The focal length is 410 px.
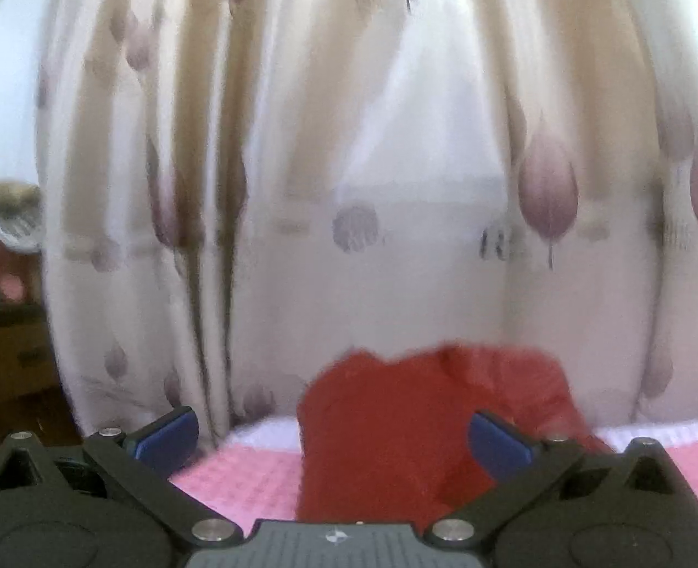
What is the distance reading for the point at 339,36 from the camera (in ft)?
1.805

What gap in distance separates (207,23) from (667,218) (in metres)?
0.812

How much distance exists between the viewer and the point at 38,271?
2.244 ft

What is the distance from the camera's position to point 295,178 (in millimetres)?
602

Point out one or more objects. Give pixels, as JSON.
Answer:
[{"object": "garment", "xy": [395, 431]}]

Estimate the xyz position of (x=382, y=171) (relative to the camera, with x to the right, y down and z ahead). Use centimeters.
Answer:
(4.9, -16.4, 58.1)

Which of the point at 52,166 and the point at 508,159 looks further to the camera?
the point at 52,166

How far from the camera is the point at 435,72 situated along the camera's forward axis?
0.526 m

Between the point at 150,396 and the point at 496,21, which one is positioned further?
the point at 150,396

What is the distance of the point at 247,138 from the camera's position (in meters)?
0.602

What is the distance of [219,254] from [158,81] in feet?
1.158

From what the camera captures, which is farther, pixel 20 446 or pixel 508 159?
pixel 508 159

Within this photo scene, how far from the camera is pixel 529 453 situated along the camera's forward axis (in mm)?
89

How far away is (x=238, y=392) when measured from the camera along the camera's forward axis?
26.98 inches

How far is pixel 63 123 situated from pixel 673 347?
119.2 centimetres

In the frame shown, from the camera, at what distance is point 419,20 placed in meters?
0.520

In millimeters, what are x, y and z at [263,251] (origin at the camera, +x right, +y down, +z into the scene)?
(-133, -51, 629)

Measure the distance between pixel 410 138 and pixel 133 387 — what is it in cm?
70.2
